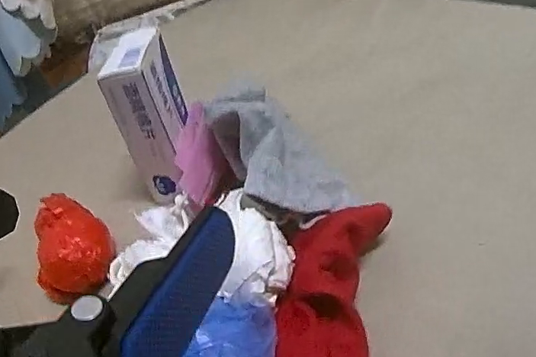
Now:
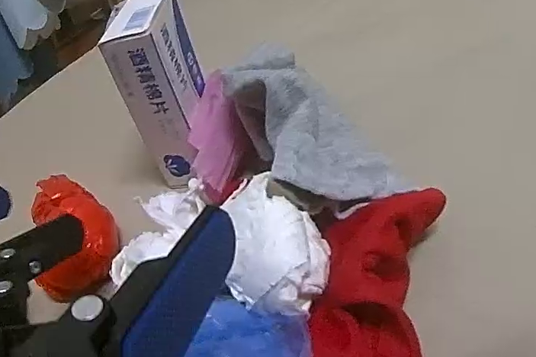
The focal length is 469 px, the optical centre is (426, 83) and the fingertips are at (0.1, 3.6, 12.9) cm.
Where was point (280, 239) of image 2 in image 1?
[251, 242]
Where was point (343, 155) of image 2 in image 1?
[305, 174]
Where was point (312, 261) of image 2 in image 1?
[277, 261]
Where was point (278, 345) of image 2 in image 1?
[249, 331]
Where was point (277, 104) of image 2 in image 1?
[250, 131]
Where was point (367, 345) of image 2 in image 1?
[323, 332]
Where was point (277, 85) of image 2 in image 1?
[249, 116]
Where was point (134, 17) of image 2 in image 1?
[127, 56]
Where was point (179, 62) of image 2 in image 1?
[165, 93]
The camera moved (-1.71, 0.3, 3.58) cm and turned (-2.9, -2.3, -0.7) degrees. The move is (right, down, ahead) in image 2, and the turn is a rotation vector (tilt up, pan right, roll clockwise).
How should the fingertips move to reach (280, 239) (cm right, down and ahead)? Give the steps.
Match in image 1: (251, 242)
Lens distortion: too large to triangulate
Estimated depth ≈ 15.4 cm
Right of the camera ≈ -5.2 cm
Down from the camera ≈ 5.5 cm
From the fingertips = (right, down, depth) − fingertips = (-5.2, 5.5, 15.4) − (0.1, 3.6, 12.9) = (-5.3, 1.9, 2.5) cm
Between the fingers? no
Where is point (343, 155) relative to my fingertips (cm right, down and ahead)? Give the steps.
Match in image 1: (305, 174)
Lens distortion: too large to triangulate
Estimated depth ≈ 20.6 cm
Right of the camera = (x − centre x) × depth / focal length = (343 − 426) × 20.6 / 469 = -3.6 cm
Down from the camera = (y − centre y) × depth / focal length = (155 − 83) × 20.6 / 469 = 3.2 cm
From the fingertips = (right, down, depth) − fingertips = (-3.6, 3.2, 20.6) − (0.1, 3.6, 12.9) = (-3.7, -0.4, 7.7) cm
Between the fingers? no
